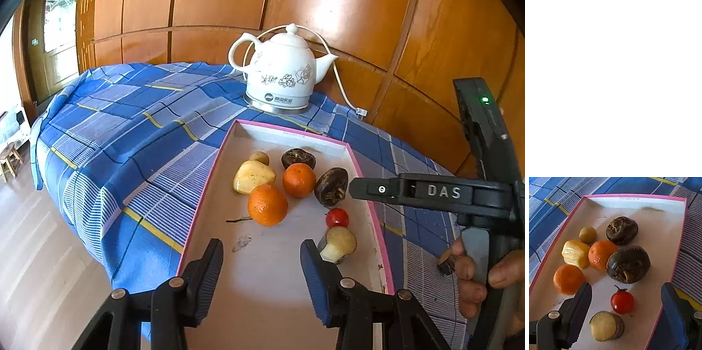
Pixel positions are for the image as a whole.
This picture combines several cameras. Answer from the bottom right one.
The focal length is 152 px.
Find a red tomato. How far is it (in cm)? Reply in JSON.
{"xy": [622, 302], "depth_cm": 15.0}
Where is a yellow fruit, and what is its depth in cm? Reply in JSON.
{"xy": [575, 253], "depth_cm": 20.3}
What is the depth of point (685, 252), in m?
0.180
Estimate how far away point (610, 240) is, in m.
0.204
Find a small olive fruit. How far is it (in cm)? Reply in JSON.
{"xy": [588, 234], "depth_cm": 22.2}
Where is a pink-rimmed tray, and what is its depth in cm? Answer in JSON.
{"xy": [666, 230], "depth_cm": 20.1}
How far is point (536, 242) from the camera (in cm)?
28.3
